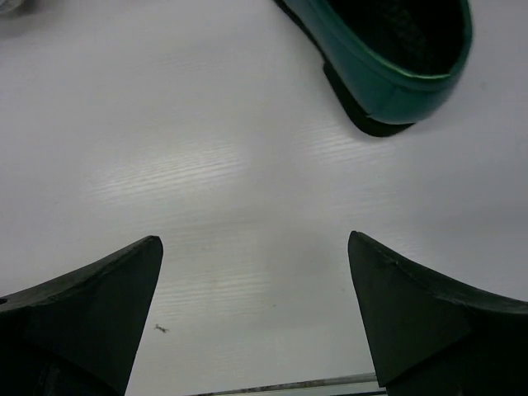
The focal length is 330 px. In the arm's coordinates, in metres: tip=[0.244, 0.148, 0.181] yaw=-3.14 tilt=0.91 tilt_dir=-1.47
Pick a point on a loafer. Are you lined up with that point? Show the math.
Loafer: at (394, 90)
Spot straight below the gripper: (280, 225)
Gap right in the picture ≈ 0.081 m
Gap up in the picture ≈ 0.090 m
Picture right, in the arm's axes = (cos(yaw), sin(yaw)) = (cos(-3.14), sin(-3.14)) = (-1.000, -0.002)
Picture up, in the arm's axes = (-sin(yaw), cos(yaw)) = (0.002, -1.000)
Move = gap right × picture right + gap up × picture up = 0.081 × (-1.000, -0.002) + 0.090 × (0.002, -1.000) = (-0.081, -0.090) m
Goal = tip + move = (0.244, 0.148) + (-0.081, -0.090) = (0.163, 0.058) m
Distance to move = √((-0.081)² + (-0.090)²) = 0.121 m
Lined up (within 0.02 m)? 0.121 ≥ 0.02, so no
